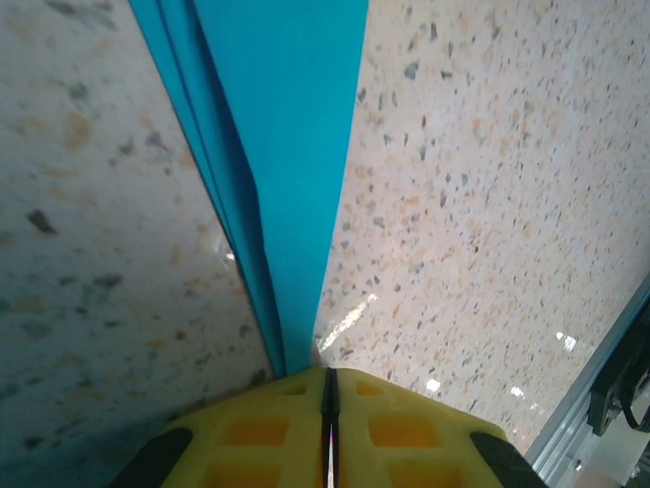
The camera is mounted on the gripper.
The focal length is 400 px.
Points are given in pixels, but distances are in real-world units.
| the spot at (138, 147) → the spot at (636, 101) length | 0.21 metres |
| the spot at (404, 252) camera range | 0.10 metres |
| camera depth of the spot at (88, 346) | 0.06 metres |
